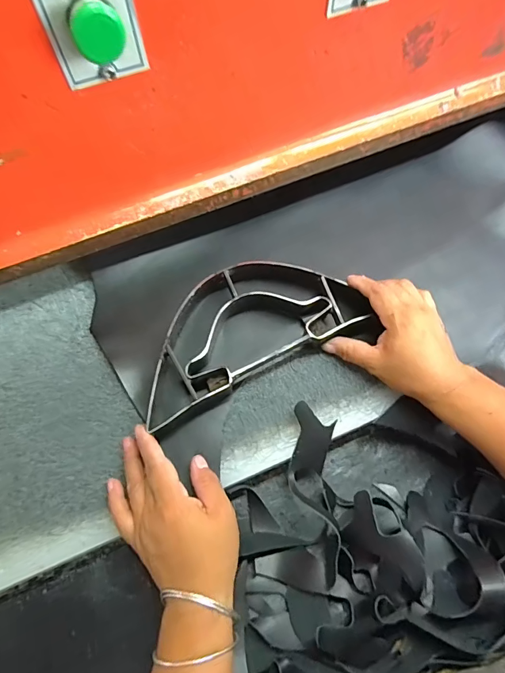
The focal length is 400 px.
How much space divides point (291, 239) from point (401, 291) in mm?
173

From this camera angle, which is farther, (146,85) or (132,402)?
(132,402)

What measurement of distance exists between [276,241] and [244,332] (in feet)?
0.48

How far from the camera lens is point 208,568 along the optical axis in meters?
0.30

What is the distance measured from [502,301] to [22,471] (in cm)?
52.8

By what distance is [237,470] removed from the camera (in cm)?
37.9

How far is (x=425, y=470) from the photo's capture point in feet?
1.35

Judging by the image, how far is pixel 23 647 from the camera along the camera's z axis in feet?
1.13

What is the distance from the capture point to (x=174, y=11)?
0.923 feet

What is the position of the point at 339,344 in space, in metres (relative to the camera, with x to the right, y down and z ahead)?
(0.088, 0.008, 0.405)

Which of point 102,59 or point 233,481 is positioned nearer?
point 102,59

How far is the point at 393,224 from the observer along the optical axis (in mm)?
493

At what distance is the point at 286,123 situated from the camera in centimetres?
42.0

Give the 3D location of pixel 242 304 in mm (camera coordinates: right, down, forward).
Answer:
(-11, -34, 430)

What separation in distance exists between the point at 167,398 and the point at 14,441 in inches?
5.99

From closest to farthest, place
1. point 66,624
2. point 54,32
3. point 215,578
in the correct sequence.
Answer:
point 54,32 → point 215,578 → point 66,624

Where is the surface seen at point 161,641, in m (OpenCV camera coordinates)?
(-0.068, 0.227, 0.299)

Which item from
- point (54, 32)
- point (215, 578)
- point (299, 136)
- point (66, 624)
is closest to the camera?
point (54, 32)

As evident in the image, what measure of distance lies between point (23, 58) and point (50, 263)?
182mm

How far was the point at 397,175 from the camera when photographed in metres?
0.51

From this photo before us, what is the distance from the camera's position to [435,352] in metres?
0.36

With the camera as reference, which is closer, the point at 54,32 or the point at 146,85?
the point at 54,32

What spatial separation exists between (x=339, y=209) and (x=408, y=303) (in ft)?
0.64
